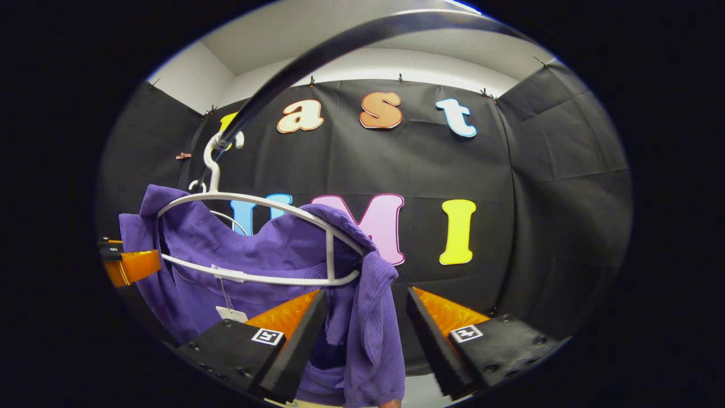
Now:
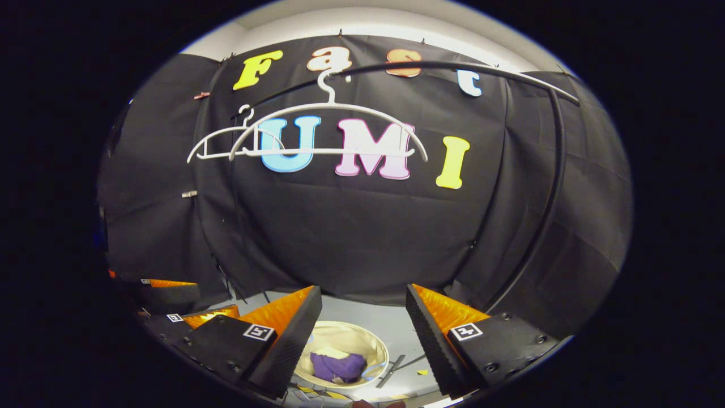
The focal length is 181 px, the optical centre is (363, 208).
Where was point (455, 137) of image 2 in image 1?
[457, 199]
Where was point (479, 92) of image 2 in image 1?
[473, 130]
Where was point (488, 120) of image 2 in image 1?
[491, 165]
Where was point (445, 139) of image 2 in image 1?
[444, 205]
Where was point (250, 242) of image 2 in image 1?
hidden
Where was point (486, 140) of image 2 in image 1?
[494, 192]
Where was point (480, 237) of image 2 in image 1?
[500, 307]
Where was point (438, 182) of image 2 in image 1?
[443, 261]
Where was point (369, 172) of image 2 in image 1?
hidden
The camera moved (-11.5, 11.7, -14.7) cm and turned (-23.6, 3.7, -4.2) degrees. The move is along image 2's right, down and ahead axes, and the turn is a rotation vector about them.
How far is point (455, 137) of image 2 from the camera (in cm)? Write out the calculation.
In image 1: (457, 199)
Lens distortion: too large to triangulate
Depth by eye ≈ 76.0 cm
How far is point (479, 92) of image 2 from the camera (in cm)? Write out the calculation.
In image 1: (473, 130)
Lens distortion: too large to triangulate
Depth by eye ≈ 65.5 cm
